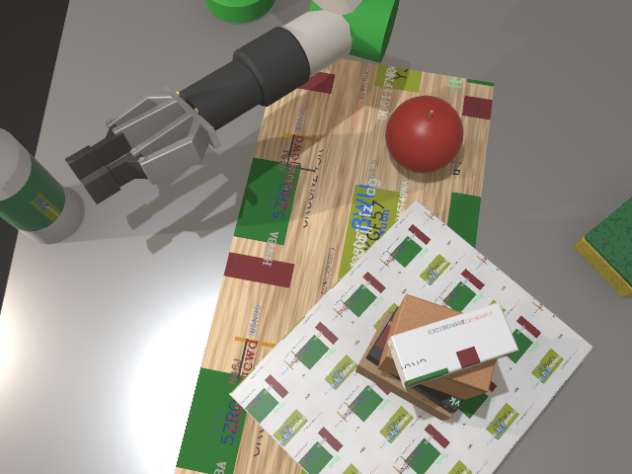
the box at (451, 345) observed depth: 14.3 inches
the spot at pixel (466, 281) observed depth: 21.1 inches
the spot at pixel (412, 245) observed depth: 21.6 inches
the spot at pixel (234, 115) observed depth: 21.0 inches
